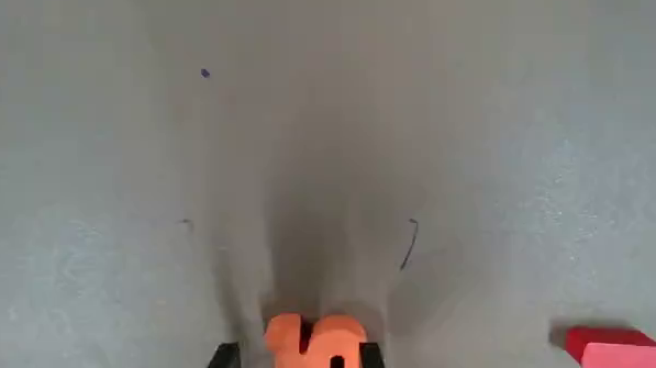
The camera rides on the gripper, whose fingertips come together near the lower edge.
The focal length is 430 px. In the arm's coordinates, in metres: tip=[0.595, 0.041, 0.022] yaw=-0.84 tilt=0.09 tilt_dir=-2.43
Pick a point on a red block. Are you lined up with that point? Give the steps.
Red block: pixel (601, 349)
Going straight down, the gripper lands at: (302, 354)
Offset right in the image ≈ 0.116 m
Offset up in the image ≈ -0.001 m
Image right, in the arm's axes = (cos(yaw), sin(yaw)) = (cos(-0.84), sin(-0.84)) = (0.667, -0.745)
Image up, in the arm's axes = (-sin(yaw), cos(yaw)) = (0.745, 0.667)
Move = offset right × image right + offset up × image up = 0.116 × (0.667, -0.745) + (-0.001) × (0.745, 0.667) = (0.077, -0.087) m
Target = tip + move = (0.595, 0.041) + (0.077, -0.087) = (0.672, -0.046) m
Distance to move = √(0.077² + (-0.087)²) = 0.116 m
Lined up (within 0.02 m)? 0.116 ≥ 0.02, so no
